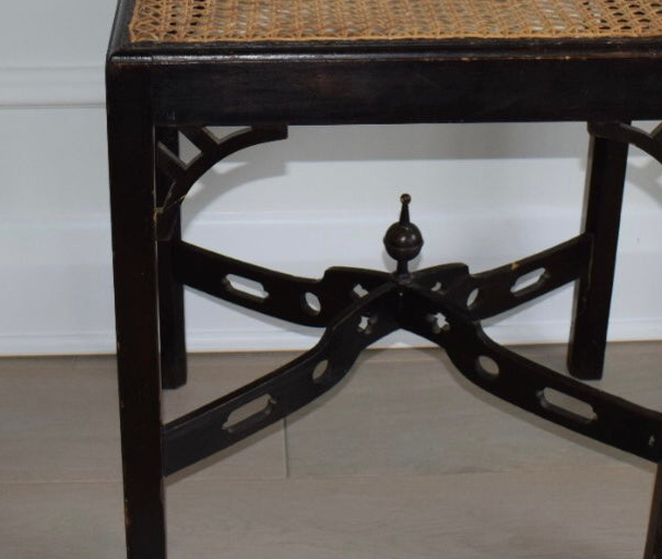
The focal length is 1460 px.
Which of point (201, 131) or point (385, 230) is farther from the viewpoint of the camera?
point (385, 230)

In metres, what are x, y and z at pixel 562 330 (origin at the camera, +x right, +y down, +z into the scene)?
(0.26, 0.06, 1.64)

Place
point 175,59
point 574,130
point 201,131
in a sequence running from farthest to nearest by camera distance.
point 574,130 → point 201,131 → point 175,59

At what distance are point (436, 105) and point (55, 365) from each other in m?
0.70

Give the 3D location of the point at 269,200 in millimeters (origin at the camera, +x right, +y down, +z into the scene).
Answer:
(-66, -85, 1570)

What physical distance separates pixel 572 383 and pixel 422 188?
408 millimetres

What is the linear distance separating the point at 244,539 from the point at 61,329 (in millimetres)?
393

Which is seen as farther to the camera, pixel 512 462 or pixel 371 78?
pixel 512 462

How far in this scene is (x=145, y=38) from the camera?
1.03 meters

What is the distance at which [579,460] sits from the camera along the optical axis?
1448 mm

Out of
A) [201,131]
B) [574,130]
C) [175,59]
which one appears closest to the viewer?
[175,59]

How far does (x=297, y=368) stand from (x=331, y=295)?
18cm

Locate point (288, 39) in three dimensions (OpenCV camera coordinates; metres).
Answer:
(-0.03, -0.17, 1.03)

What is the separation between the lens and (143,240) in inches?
42.6

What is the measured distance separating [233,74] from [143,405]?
28cm

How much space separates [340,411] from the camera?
5.00 ft

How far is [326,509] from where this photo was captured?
138 cm

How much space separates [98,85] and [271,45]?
52 cm

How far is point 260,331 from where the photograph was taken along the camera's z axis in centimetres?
162

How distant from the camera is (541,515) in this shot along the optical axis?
1.37 meters

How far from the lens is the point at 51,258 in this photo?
5.18ft

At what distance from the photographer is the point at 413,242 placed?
1333 millimetres

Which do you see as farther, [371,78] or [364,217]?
[364,217]
